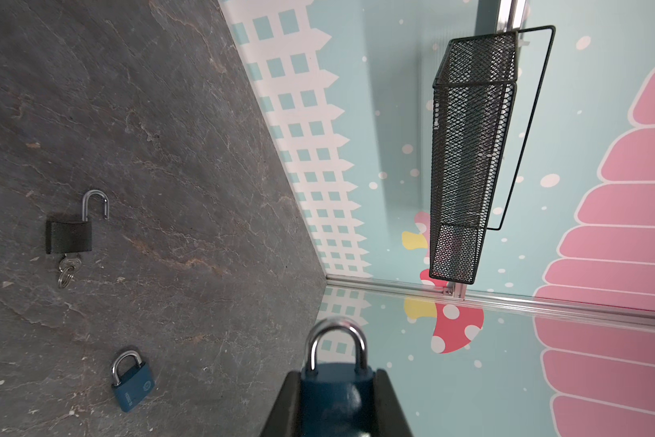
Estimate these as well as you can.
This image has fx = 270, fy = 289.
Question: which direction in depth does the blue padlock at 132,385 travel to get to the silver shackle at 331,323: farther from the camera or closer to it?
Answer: closer

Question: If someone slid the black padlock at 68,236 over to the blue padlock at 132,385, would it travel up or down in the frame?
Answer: down

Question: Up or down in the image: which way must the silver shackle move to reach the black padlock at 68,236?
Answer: up

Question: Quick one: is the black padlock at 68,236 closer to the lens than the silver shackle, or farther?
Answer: farther

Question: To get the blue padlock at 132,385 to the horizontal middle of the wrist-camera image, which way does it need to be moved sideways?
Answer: right

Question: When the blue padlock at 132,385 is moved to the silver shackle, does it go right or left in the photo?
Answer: right

